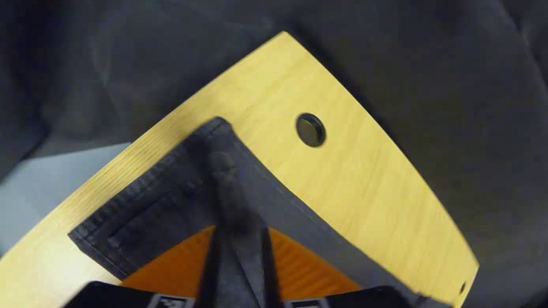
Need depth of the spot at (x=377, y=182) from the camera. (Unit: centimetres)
45.4 cm

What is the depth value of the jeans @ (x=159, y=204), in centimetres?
23.2 cm

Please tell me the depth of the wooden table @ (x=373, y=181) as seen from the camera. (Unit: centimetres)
44.8 cm

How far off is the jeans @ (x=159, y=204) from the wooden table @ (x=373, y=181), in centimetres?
36.8 cm

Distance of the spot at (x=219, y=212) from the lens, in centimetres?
27.0 cm

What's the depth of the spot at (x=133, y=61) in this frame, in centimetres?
52.2 cm

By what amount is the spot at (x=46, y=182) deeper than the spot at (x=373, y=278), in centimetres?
29.3 cm

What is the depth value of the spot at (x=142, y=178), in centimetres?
23.3 cm

